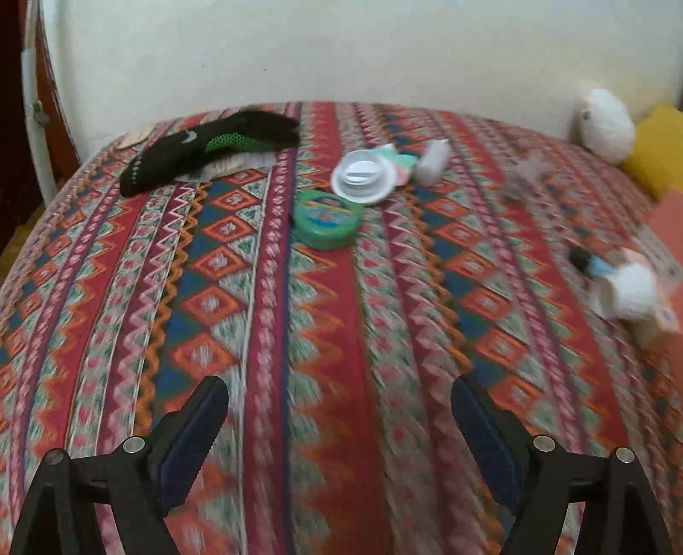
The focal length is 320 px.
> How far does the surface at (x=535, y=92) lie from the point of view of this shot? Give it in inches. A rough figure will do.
approximately 19 in
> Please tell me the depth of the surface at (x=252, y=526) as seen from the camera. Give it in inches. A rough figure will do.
approximately 5 in
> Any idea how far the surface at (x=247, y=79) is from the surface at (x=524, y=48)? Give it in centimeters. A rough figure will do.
approximately 54 cm
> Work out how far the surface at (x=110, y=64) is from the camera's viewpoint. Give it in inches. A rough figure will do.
approximately 15 in
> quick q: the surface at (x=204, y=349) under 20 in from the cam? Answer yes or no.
yes
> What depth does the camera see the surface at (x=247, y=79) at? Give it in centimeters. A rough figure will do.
approximately 47 cm
